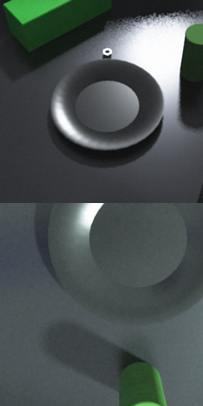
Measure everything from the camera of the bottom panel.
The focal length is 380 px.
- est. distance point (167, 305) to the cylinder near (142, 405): 4 inches
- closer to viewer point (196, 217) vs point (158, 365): Point (196, 217)
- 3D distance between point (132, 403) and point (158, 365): 3 inches
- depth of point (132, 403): 13 inches
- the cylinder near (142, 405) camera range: 12 inches
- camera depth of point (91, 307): 14 inches
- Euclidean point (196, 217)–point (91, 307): 5 inches
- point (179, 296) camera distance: 14 inches
